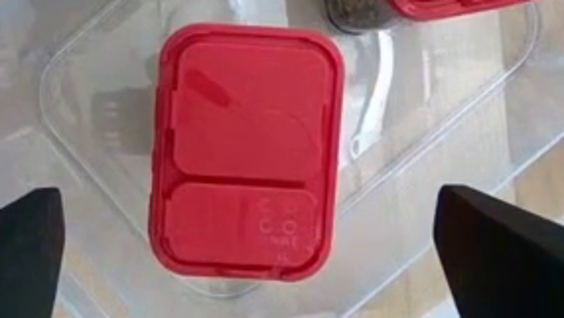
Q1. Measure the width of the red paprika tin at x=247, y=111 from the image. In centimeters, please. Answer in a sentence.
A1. The width of the red paprika tin at x=247, y=111 is 4.8 centimeters.

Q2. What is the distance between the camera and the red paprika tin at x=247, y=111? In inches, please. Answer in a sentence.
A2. The red paprika tin at x=247, y=111 is at a depth of 6.5 inches.

